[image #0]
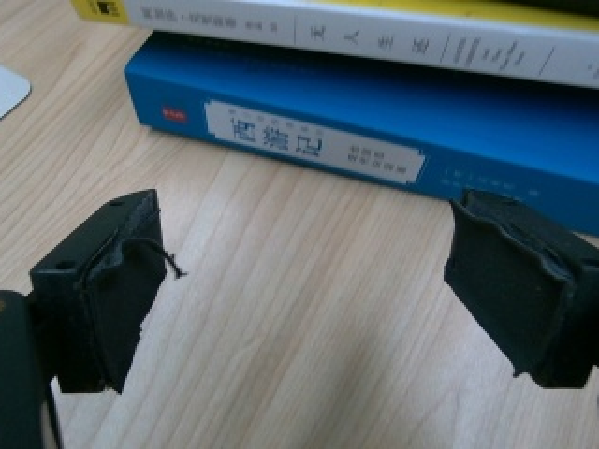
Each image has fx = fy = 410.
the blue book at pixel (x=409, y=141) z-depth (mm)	142
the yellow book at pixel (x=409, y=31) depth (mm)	119
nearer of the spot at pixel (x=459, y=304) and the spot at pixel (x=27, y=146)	spot at pixel (x=459, y=304)
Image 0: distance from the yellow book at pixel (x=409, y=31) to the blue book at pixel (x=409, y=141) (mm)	36
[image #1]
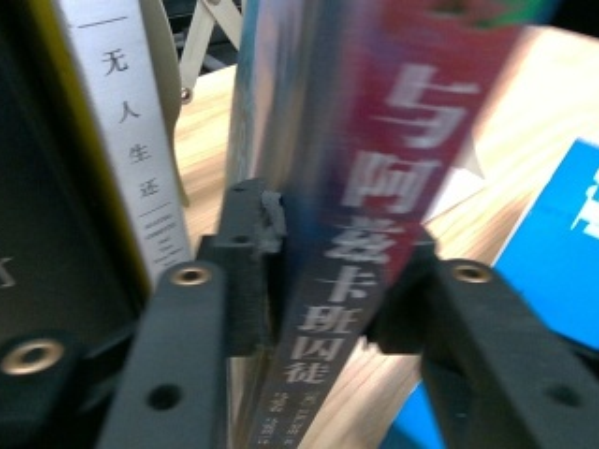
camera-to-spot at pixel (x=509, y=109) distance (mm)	325
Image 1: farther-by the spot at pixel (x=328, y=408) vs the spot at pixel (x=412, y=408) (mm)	32
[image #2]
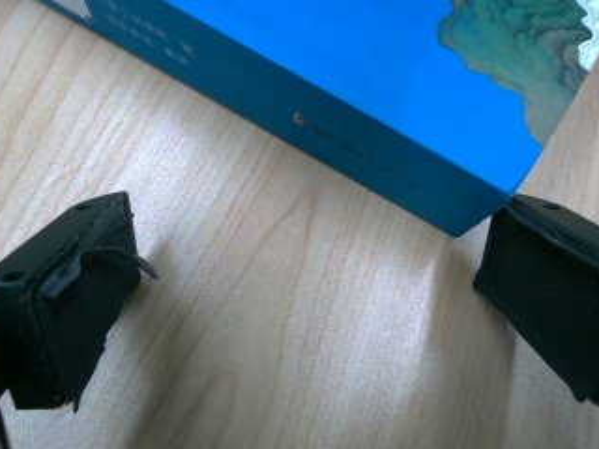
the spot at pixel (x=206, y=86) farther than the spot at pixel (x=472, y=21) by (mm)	21
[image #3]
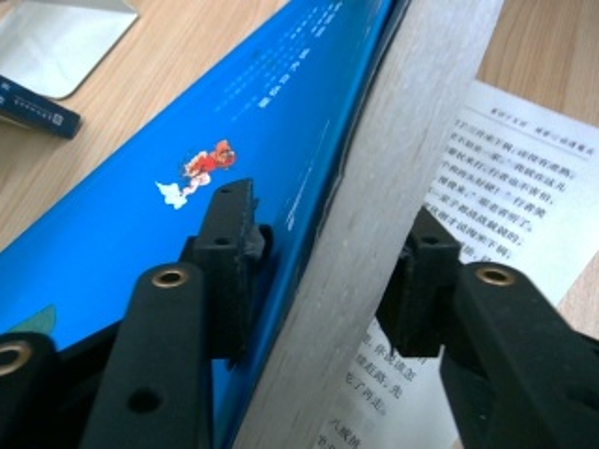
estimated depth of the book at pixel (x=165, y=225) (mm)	165
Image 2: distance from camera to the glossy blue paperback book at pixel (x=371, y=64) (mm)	87
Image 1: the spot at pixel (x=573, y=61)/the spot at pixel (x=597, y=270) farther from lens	spot at pixel (x=573, y=61)
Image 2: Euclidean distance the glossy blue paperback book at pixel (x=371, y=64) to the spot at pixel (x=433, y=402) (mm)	75
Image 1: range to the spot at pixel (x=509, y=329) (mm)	62
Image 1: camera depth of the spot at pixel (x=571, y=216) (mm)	183
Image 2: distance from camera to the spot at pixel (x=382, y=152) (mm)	91
